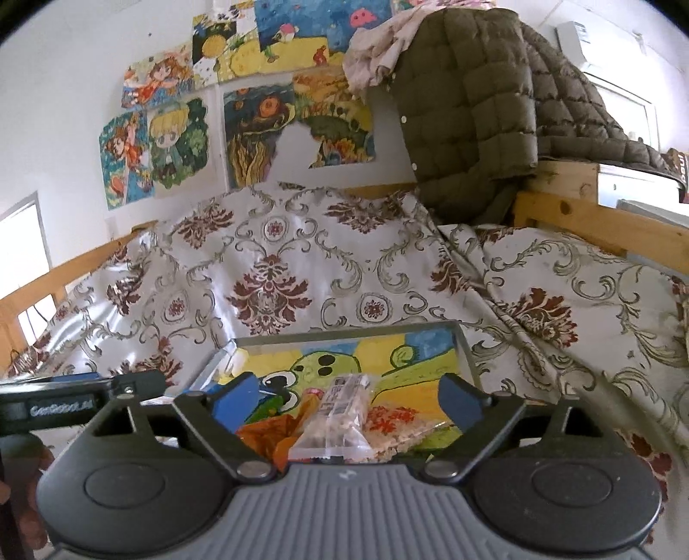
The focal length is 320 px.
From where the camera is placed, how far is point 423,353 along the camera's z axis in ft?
1.38

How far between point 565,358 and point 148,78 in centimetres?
147.4

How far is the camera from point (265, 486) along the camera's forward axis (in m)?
0.05

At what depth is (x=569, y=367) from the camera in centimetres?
28.7

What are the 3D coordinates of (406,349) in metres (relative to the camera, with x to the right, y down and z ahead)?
(0.080, 0.070, 0.435)

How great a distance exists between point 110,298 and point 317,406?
1.794 feet

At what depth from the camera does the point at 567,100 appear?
1.742 ft

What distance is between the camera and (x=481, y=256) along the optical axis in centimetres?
54.5

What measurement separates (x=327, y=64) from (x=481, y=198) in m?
0.75

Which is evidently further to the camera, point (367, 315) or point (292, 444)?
point (367, 315)

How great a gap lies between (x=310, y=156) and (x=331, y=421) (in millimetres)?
1014

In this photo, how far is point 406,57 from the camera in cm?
67.2

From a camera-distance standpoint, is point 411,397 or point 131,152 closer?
point 411,397

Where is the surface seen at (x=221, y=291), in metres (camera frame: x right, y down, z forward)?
(-0.247, -0.015, 0.584)

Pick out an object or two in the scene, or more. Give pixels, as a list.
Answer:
- clear snack bag [340,414]

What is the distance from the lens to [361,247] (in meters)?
0.66

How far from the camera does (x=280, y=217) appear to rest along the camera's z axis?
2.362ft

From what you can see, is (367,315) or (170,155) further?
(170,155)
